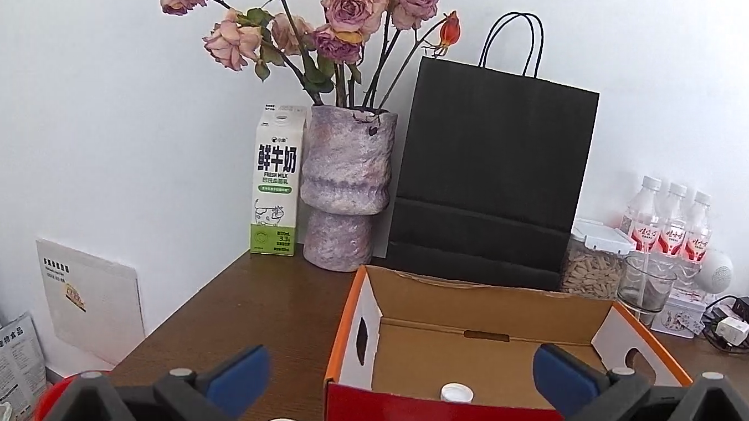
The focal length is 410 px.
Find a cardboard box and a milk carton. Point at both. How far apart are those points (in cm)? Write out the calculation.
Cardboard box: at (410, 333), depth ~ 48.4 cm
Milk carton: at (281, 128), depth ~ 57.7 cm
Gap across the image ~ 33.5 cm
Depth gap = 57.7 - 48.4 = 9.3 cm
Distance = sqrt(gap across the image**2 + depth gap**2) = sqrt(33.5**2 + 9.3**2) = 34.8 cm
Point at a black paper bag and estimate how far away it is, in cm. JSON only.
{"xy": [496, 145], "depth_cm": 54.1}
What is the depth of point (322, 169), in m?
0.563
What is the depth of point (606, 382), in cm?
9.7
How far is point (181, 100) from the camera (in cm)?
67.5
